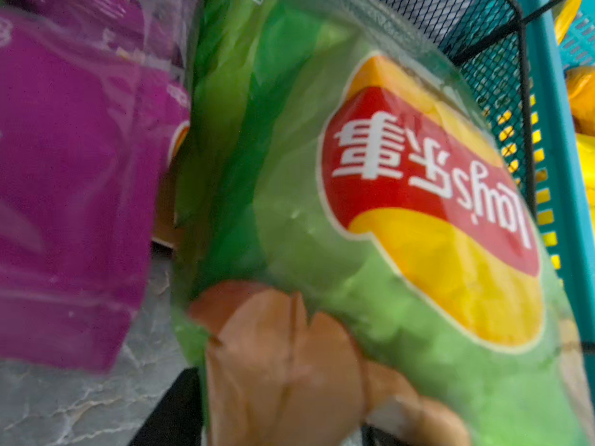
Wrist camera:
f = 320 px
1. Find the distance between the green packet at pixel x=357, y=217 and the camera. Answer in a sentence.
Relative to the camera, the green packet at pixel x=357, y=217 sits at a depth of 7.3 cm.
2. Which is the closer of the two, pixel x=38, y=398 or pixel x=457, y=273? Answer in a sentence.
Of pixel x=38, y=398 and pixel x=457, y=273, nearest the camera position is pixel x=457, y=273.
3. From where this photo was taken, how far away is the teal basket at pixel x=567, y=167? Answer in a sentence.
From the viewpoint of this photo, the teal basket at pixel x=567, y=167 is 15.9 cm away.
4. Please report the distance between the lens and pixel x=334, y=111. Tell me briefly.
The camera is separated from pixel x=334, y=111 by 8.3 cm.
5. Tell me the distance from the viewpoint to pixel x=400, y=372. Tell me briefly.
The range from the camera to pixel x=400, y=372 is 6.8 cm.
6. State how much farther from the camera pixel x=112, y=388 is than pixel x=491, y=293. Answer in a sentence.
Behind pixel x=491, y=293, at a greater camera distance, sits pixel x=112, y=388, by 4.9 cm.
